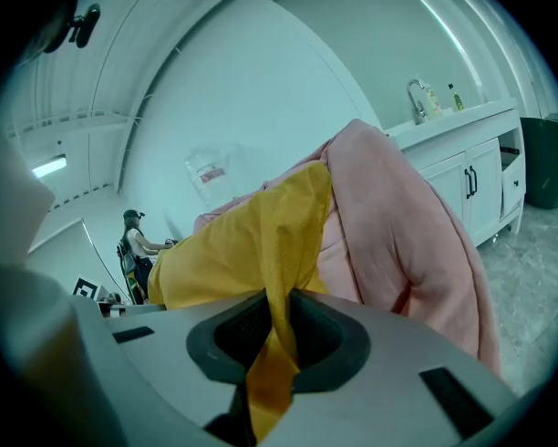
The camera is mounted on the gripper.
[request] Please give distance of pixel (357, 233) from pixel (268, 123). Report lengths in centimeters. Answer in JSON.
[reply] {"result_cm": 97.1}
[request] Please give distance of pixel (358, 275) from pixel (242, 202). Report lengths in centimeters. Answer in JSON.
[reply] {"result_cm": 38.6}
[request] Please give distance of pixel (380, 123) from pixel (381, 161). Report lengths in centimeters. Answer in JSON.
[reply] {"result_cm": 83.5}
[request] Looking at this photo, what's the depth of pixel (358, 275)? Report lengths in centimeters. Answer in JSON.
[reply] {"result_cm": 21.5}
[request] Quick one: pixel (380, 123) or pixel (357, 233), which is farther out from the camera? Answer in JSON.
[reply] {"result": "pixel (380, 123)"}
[request] With pixel (242, 202) as zero, what's the depth of pixel (170, 213)? Report lengths in centimeters. Answer in JSON.
[reply] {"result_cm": 121.7}
